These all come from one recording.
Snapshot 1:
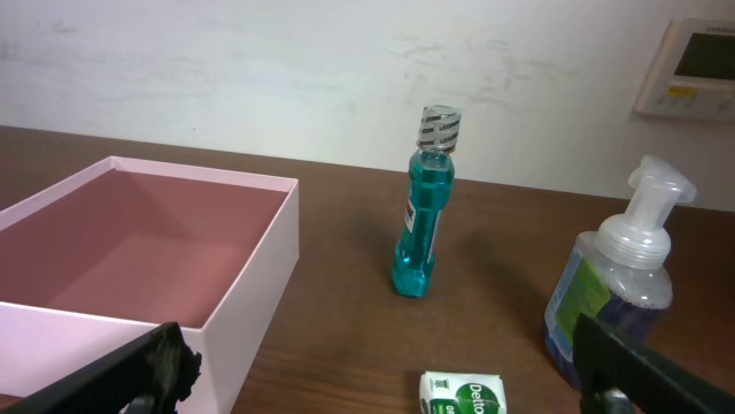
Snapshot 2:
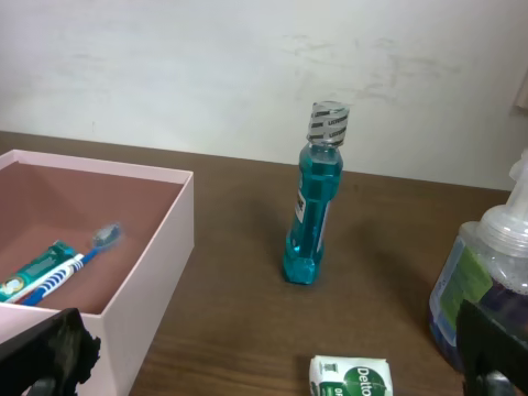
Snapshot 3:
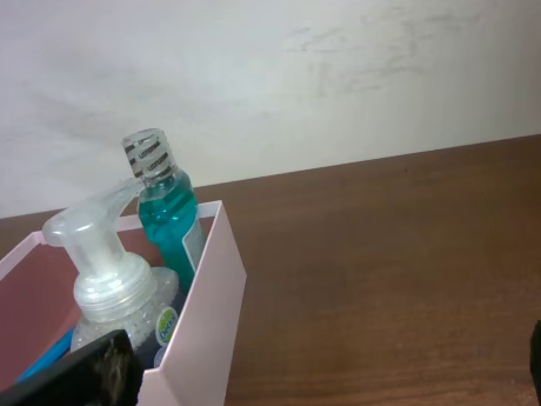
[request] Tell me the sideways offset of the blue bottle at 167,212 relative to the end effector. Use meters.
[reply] 0.113 meters left
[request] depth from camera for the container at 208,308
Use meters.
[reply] Approximately 0.284 meters
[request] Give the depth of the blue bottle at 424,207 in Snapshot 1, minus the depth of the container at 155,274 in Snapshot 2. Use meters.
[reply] 0.041 meters
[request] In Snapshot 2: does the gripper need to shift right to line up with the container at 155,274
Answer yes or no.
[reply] No
